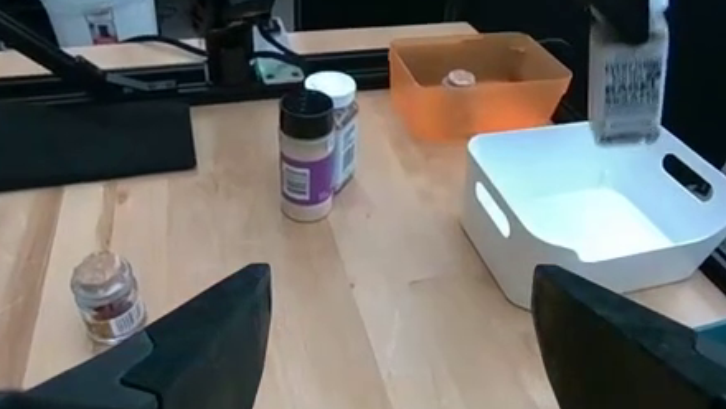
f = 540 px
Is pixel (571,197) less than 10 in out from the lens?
Nope.
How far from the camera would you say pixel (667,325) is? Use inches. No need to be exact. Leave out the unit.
3
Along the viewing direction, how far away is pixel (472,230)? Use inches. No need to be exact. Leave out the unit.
18
